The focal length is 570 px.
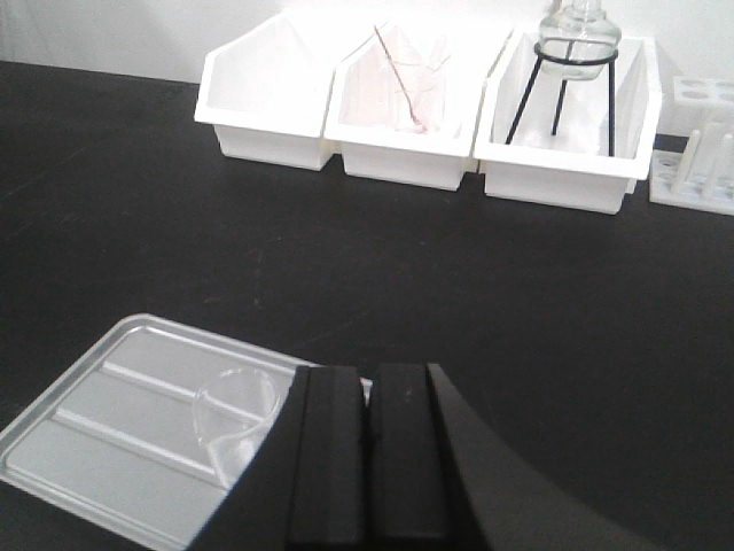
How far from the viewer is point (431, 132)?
70.3cm

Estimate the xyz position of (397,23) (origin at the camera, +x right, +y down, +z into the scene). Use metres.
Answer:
(0.038, -0.297, 0.725)

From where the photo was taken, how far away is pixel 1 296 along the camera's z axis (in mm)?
484

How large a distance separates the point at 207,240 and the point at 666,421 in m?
0.41

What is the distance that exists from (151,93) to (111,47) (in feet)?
0.44

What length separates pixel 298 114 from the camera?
77.8 centimetres

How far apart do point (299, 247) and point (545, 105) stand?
1.169 ft

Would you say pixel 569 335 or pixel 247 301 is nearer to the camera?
pixel 569 335

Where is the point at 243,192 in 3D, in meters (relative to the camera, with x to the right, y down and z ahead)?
(-0.134, -0.070, 0.613)

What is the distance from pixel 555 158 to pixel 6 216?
551 mm

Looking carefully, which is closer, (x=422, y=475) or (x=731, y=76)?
(x=422, y=475)

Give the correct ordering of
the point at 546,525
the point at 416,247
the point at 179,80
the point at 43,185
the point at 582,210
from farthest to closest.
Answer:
1. the point at 179,80
2. the point at 43,185
3. the point at 582,210
4. the point at 416,247
5. the point at 546,525

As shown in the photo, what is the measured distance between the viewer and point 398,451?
8.8 cm

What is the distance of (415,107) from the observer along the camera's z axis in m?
0.69

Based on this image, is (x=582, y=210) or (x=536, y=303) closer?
(x=536, y=303)

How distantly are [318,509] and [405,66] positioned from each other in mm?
648

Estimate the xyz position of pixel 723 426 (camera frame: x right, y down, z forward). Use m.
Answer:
(0.226, 0.108, 0.364)

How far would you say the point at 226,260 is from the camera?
20.34 inches

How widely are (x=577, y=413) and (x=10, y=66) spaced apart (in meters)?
1.06

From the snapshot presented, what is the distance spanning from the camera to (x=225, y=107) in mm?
663

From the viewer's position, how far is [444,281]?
0.48 m

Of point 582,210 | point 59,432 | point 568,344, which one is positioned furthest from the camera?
point 582,210

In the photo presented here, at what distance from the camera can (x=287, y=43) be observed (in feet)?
2.50
